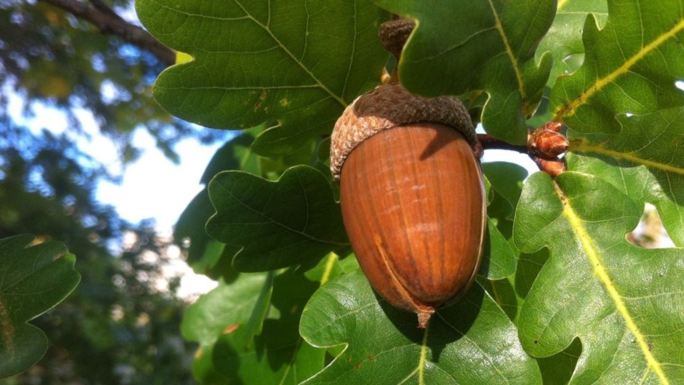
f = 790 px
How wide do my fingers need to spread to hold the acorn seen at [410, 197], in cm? About 1.8cm across.
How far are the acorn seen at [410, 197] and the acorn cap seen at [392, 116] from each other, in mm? The distance is about 13mm.
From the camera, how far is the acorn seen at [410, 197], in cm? It's about 9.9cm away.
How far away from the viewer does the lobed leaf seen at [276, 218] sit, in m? Looks like 0.116m.
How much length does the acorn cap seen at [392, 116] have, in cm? around 1.8cm
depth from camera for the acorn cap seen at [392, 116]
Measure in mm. Around 107mm.
